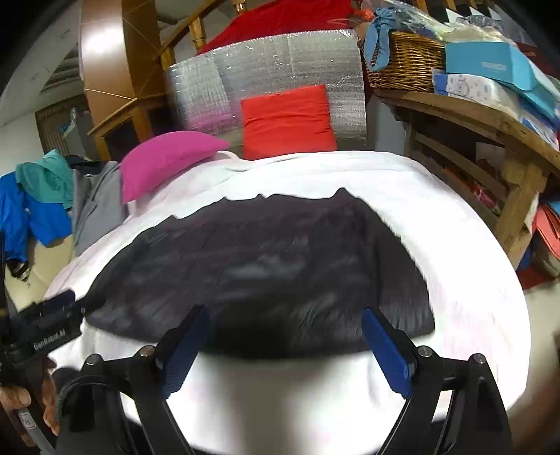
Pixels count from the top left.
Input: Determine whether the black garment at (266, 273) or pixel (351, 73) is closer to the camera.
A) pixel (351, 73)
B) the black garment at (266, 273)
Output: B)
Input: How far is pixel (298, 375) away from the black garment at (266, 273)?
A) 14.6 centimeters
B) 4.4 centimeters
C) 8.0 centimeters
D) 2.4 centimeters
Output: A)
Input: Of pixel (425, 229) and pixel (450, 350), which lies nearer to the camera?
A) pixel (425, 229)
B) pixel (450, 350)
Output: B)
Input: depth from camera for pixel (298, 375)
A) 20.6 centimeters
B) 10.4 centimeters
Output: A)
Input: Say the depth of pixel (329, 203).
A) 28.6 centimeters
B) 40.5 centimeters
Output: B)
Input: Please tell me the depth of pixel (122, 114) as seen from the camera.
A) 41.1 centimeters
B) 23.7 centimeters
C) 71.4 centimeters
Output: C)
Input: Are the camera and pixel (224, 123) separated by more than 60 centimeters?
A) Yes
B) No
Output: A)
